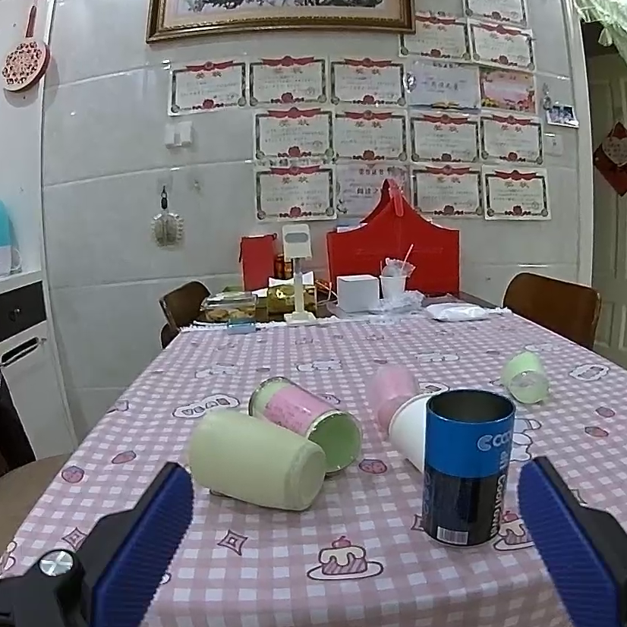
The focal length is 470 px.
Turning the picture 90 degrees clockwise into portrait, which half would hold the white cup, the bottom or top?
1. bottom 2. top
1.
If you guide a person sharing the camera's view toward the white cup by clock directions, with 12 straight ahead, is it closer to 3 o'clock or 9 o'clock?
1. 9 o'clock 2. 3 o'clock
2.
